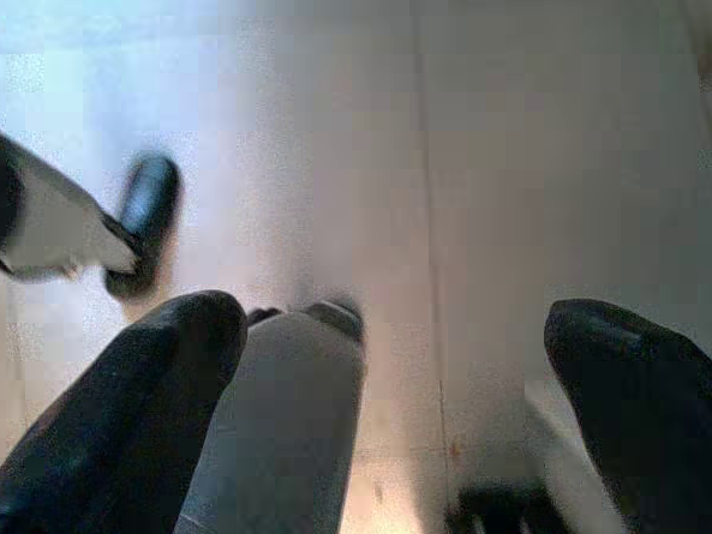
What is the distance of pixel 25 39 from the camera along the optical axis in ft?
1.936

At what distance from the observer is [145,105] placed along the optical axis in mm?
593

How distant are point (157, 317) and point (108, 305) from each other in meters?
0.612

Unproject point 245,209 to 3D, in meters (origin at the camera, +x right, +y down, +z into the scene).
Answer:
(-0.137, -0.072, 0.605)

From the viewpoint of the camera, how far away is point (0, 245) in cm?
29.6

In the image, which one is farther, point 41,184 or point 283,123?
point 283,123

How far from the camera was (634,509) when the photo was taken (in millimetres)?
76

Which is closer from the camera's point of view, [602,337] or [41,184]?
[602,337]

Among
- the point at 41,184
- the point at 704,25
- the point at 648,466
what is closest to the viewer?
the point at 648,466

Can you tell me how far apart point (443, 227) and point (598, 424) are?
0.531m

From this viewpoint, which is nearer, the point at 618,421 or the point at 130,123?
the point at 618,421

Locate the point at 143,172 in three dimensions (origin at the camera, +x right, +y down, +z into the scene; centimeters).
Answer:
(-25.9, -11.6, 59.0)

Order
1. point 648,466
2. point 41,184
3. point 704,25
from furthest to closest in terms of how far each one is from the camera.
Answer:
1. point 704,25
2. point 41,184
3. point 648,466

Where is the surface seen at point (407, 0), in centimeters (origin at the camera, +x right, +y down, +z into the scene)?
(6.2, -31.7, 57.2)

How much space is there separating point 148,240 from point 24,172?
30.4 centimetres

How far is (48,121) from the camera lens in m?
0.598

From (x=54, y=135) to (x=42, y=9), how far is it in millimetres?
151

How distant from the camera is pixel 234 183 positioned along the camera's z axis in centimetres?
60.1

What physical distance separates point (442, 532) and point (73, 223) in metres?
0.590

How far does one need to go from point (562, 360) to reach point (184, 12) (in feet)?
2.083

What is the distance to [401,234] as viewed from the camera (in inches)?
23.87

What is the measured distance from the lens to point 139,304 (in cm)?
62.0

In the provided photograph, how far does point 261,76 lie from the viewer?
1.917 ft
